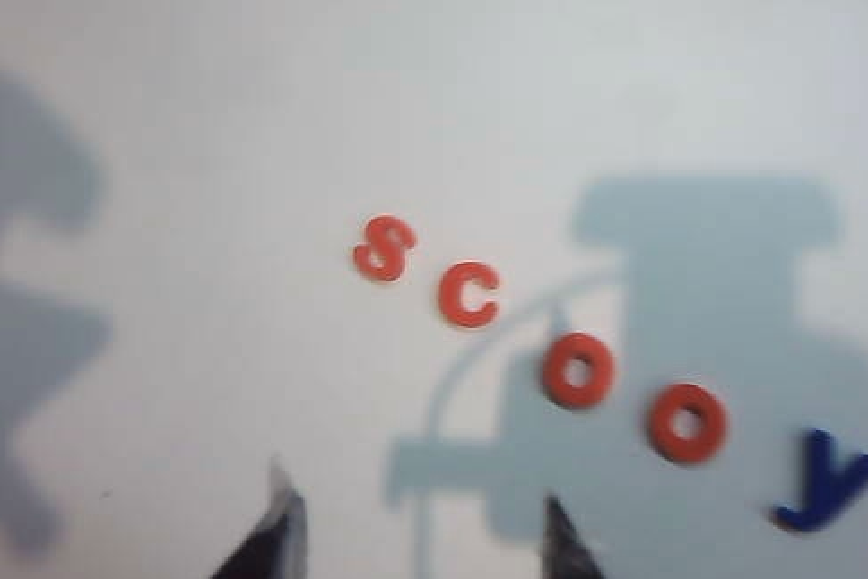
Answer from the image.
> Where's the orange letter at pixel (388, 235) relative to the claw, left or right?
Left
> How much approach distance remains between the fingertips and the orange letter at pixel (388, 235)? A rough figure will do.
20 cm
